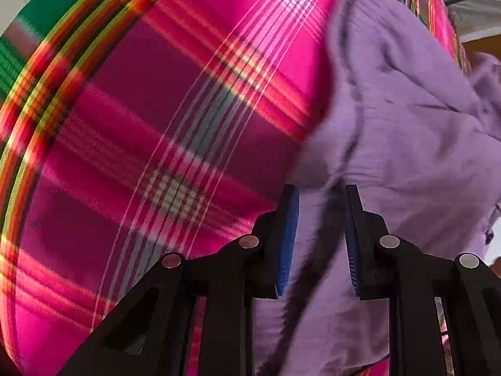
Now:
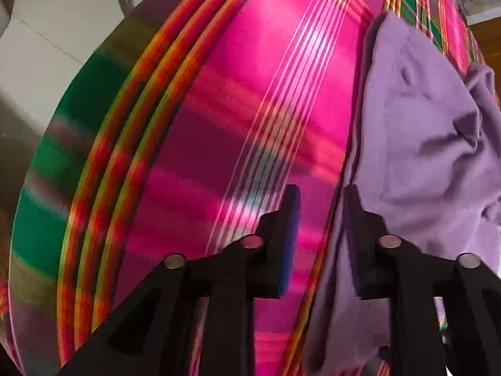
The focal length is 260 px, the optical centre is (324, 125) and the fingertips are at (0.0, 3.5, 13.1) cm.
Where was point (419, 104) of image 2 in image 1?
[401, 80]
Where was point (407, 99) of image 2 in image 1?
[388, 72]
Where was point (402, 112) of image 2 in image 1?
[381, 83]
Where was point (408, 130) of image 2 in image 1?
[390, 103]
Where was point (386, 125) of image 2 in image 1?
[364, 93]
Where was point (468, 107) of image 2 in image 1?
[464, 92]
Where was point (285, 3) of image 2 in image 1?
out of view
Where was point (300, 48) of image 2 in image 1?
out of view
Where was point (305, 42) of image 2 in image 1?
out of view
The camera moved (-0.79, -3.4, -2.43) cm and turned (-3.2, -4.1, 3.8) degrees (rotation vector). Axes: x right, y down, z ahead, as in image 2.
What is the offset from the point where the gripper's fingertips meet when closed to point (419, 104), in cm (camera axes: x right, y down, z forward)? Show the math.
Same point in image 1: (401, 80)
Lens distortion: small
With the camera's turn undone = (401, 80) rotated by (3.2, 4.1, -3.8) degrees = (419, 58)
Shift in y = 58 - 104 = -46 px
Pixels from centre = 58 - 125 = -67 px
Depth = (focal length * move down - pixels from centre * move ahead) / shift = (260 * (-3.4) - (-67) * (-2.43)) / (-46) = (-884 - 162.81) / (-46) = -1046.81 / (-46) = 22.8 cm
Right of the camera ≈ 8.8 cm
Down from the camera ≈ -2.0 cm
From the fingertips = (right, down, depth) - fingertips = (8.8, -2.0, 22.8) - (0.0, 3.5, 13.1) = (8.8, -5.5, 9.7) cm
Between the fingers? no
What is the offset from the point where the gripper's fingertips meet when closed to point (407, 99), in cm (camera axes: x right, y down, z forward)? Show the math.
Same point in image 1: (388, 72)
Lens distortion: small
With the camera's turn undone = (388, 72) rotated by (3.2, 4.1, -3.8) degrees = (405, 51)
Shift in y = 51 - 99 = -48 px
Pixels from centre = 51 - 125 = -74 px
Depth = (focal length * move down - pixels from centre * move ahead) / shift = (260 * (-3.4) - (-74) * (-2.43)) / (-48) = (-884 - 179.82) / (-48) = -1063.82 / (-48) = 22.2 cm
Right of the camera ≈ 7.4 cm
Down from the camera ≈ -2.3 cm
From the fingertips = (right, down, depth) - fingertips = (7.4, -2.3, 22.2) - (0.0, 3.5, 13.1) = (7.4, -5.8, 9.1) cm
Between the fingers? no
